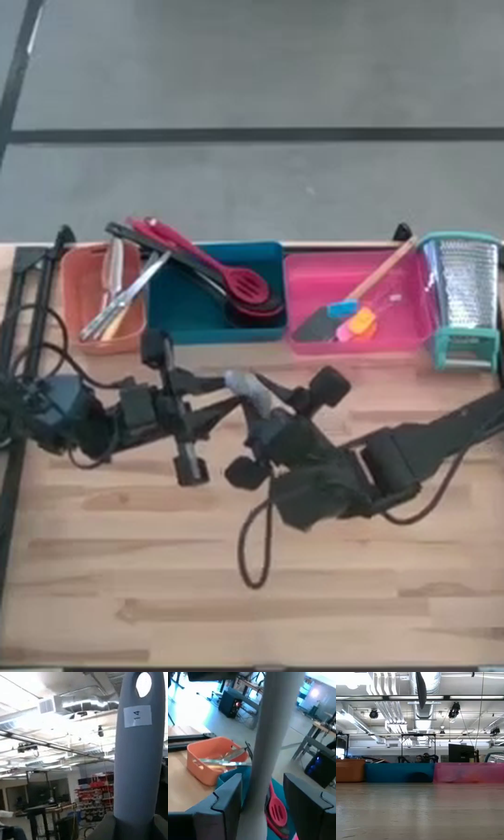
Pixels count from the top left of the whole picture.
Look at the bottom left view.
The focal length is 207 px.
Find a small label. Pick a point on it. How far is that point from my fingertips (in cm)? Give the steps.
Where the fingertips would meet: at (133, 823), depth: about 11.0 cm
Small label: at (139, 716), depth: about 8.3 cm
Forward = object depth - fingertip depth = 8.3 - 11.0 = -2.7 cm
Right of the fingertips: about 0.0 cm
Down from the fingertips: about -4.8 cm
Straight-line distance = sqrt(forward^2 + right^2 + down^2) = sqrt((-2.7)^2 + 0.0^2 + (-4.8)^2) = 5.5 cm
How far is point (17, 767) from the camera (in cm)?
514.8
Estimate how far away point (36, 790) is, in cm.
444.1
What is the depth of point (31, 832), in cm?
413.4
